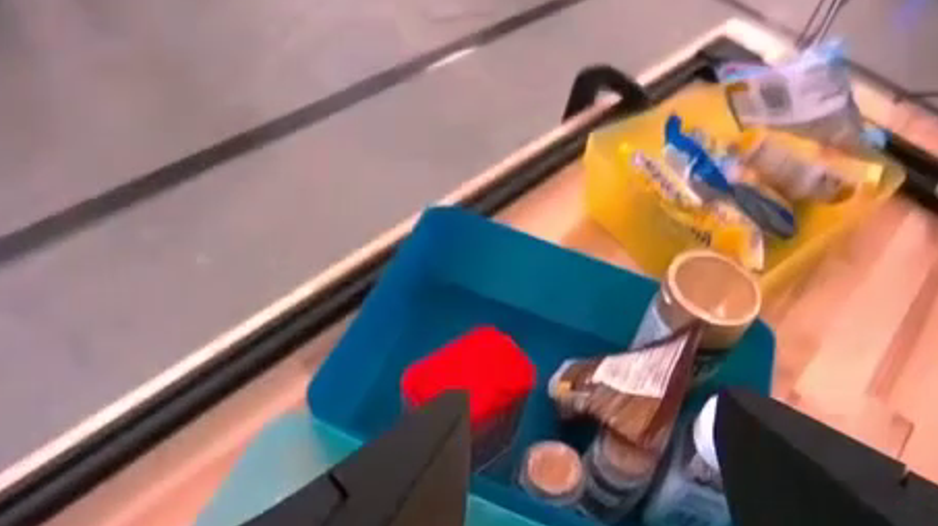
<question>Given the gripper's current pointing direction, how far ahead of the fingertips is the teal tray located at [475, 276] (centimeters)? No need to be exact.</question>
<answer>38</answer>
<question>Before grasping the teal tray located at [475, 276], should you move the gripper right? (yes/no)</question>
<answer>no</answer>
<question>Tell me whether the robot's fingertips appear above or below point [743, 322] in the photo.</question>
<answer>below</answer>
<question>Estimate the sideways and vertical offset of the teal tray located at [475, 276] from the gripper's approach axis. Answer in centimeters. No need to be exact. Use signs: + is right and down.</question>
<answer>(-6, 10)</answer>
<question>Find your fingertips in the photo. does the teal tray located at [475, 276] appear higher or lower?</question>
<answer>higher</answer>
